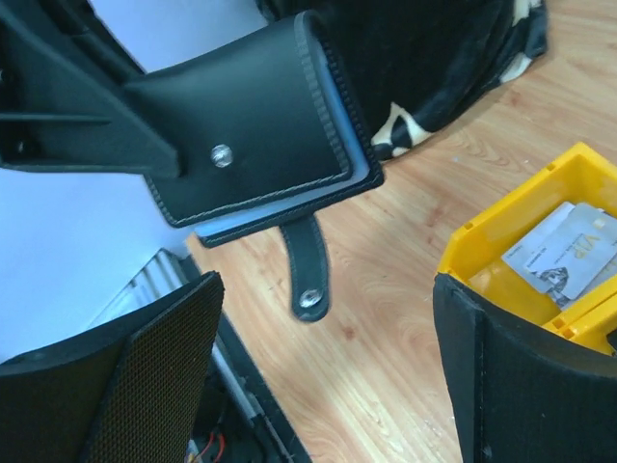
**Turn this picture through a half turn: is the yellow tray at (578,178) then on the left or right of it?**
Left.

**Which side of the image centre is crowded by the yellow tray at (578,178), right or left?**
Right.

